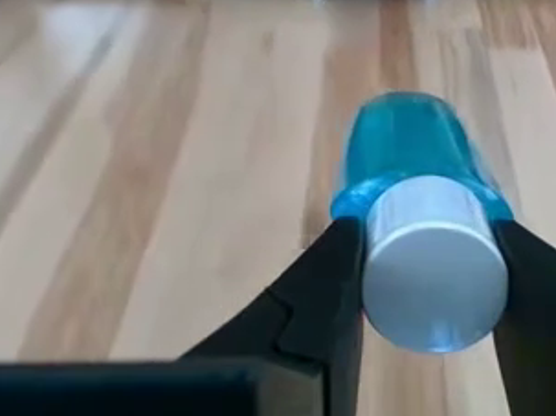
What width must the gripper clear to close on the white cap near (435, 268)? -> ~2.0 cm
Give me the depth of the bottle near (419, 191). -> ~10.0 cm
